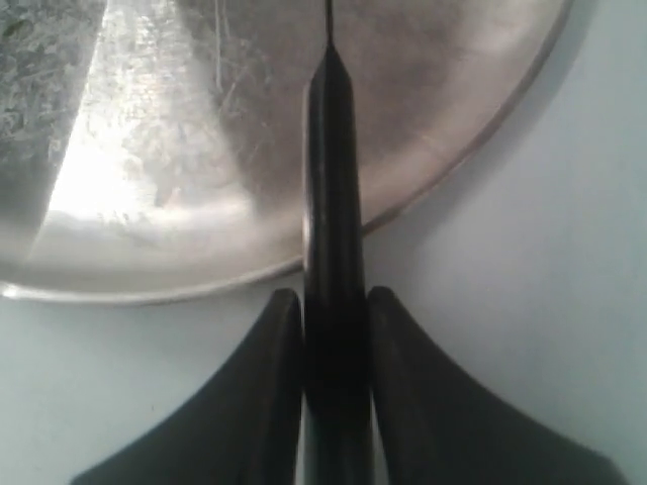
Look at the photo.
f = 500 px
[INFO] spatial distance the knife near (x=334, y=192) to the point at (x=441, y=181): 4.3 centimeters
[INFO] the point at (x=450, y=173) distance from the point at (x=233, y=292): 7.0 centimeters
[INFO] the knife near (x=334, y=192) distance from viewpoint: 11.4 centimeters
[INFO] the point at (x=233, y=292) distance to camera: 14.0 centimeters
[INFO] sensor-to-point at (x=306, y=403) distance: 10.8 centimeters
[INFO] the point at (x=441, y=181) range from camera: 14.2 centimeters
[INFO] depth at the point at (x=220, y=43): 14.9 centimeters
[INFO] the point at (x=306, y=403) distance from the point at (x=262, y=349): 2.5 centimeters
